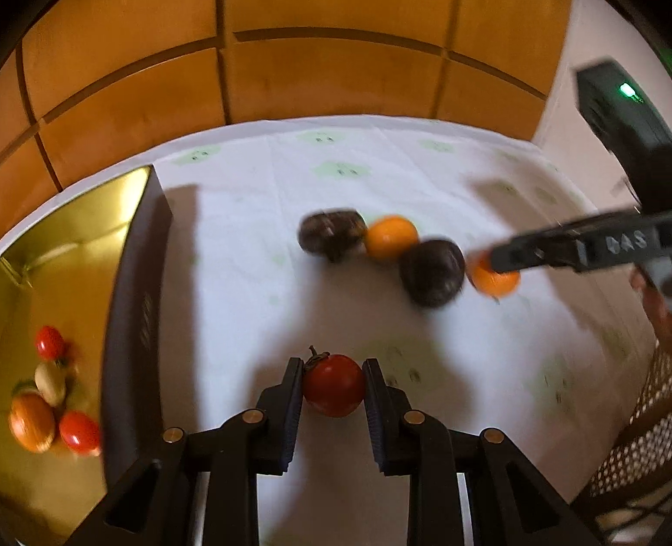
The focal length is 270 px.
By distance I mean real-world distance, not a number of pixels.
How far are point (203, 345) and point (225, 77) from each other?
39.9cm

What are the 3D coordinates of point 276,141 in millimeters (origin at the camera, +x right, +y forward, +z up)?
(-76, 315, 174)

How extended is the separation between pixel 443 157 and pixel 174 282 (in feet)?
1.167

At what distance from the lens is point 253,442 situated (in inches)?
2.51

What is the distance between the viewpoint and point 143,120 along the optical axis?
11.82 inches

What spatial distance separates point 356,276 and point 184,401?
136mm

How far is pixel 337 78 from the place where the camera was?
363 millimetres

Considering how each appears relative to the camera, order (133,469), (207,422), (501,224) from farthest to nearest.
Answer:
1. (501,224)
2. (207,422)
3. (133,469)

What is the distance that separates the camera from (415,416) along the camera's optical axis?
2.84 inches

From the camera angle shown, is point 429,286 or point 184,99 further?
point 184,99

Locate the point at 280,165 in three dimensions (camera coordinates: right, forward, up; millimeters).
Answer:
(-60, 274, 119)

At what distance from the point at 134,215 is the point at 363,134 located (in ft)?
1.035

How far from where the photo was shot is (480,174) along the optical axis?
0.315 m

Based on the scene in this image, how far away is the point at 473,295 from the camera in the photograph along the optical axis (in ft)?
0.600

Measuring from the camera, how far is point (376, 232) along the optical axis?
0.180m

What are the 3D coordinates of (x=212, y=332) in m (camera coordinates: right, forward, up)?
(-0.075, 0.148, -0.035)

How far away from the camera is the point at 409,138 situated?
356 millimetres

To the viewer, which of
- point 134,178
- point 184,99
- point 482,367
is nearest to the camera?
point 482,367

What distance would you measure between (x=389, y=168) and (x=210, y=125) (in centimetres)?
30.7

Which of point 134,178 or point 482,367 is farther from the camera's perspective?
point 134,178

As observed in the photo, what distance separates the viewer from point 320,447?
0.369 feet

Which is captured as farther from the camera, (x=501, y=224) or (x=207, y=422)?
(x=501, y=224)

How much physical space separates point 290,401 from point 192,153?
0.344 m
